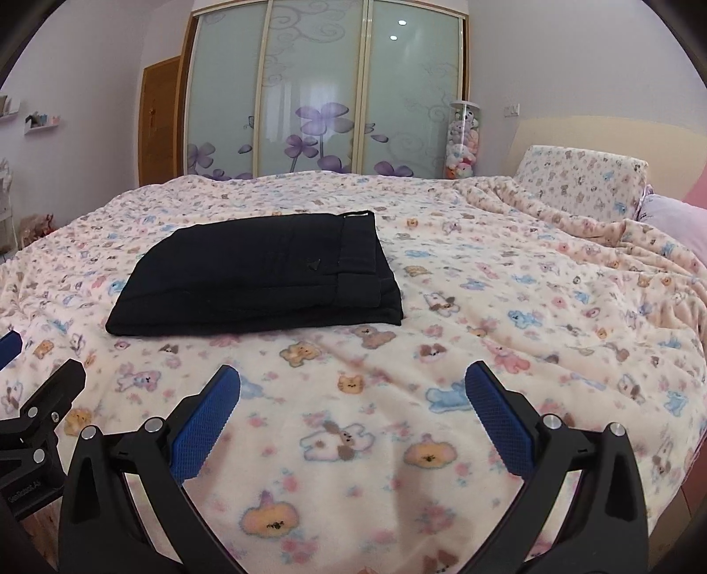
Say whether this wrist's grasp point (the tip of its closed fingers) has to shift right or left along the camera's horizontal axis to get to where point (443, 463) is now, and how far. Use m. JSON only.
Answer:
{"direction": "right", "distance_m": 0.047}

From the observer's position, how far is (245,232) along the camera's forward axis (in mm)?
326

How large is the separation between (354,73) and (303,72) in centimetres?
41.1

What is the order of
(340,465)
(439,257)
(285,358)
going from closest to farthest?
1. (340,465)
2. (285,358)
3. (439,257)

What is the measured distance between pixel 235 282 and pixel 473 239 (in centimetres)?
45.5

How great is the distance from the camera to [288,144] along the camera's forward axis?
6.472 ft

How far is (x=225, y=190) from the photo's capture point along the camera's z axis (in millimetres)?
955

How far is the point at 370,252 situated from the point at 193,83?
8.654 feet

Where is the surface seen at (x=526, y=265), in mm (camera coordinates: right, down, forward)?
(295, -37, 399)

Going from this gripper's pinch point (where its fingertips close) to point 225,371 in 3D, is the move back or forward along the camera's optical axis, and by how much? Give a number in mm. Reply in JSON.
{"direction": "back", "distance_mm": 29}

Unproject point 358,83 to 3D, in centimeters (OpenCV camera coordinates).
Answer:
(3.5, -165.0, 175.3)

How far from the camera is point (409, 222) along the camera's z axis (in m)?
0.530

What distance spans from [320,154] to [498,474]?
2287 mm

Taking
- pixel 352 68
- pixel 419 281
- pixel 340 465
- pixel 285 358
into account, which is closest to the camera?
pixel 340 465

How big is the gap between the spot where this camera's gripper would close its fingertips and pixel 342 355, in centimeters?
9.3

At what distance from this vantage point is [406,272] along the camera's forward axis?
1.173 ft

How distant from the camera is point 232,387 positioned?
0.329 feet

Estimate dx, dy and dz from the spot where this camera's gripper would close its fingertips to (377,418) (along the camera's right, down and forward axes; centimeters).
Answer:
(1.4, 4.7, 3.0)

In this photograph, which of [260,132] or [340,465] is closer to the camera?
[340,465]

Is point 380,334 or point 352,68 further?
point 352,68

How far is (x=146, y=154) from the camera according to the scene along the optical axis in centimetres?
228.1

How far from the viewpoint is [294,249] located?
0.313m

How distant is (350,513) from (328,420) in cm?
6.6

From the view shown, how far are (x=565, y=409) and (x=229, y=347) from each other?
0.904 feet

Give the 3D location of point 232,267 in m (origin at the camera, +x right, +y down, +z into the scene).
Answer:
(-0.133, -0.022, 0.276)

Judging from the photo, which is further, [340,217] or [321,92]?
[321,92]

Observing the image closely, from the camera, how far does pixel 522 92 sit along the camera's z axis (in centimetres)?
111.6
